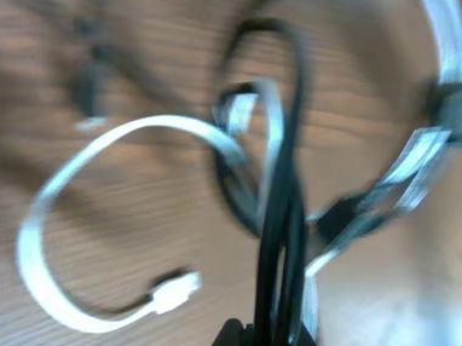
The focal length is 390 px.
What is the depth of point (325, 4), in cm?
36.9
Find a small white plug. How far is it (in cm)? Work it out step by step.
Position in the image: (172, 292)
Edges: (151, 303), (200, 279)
Apparent size = sqrt((200 - 151)**2 + (303 - 279)**2) = 55 px
Physical size ~ 3.2 cm
Distance from the camera = focal length * physical size / apparent size = 390 * 3.2 / 55 = 22.7 cm
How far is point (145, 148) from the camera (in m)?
0.22
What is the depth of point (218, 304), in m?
0.24
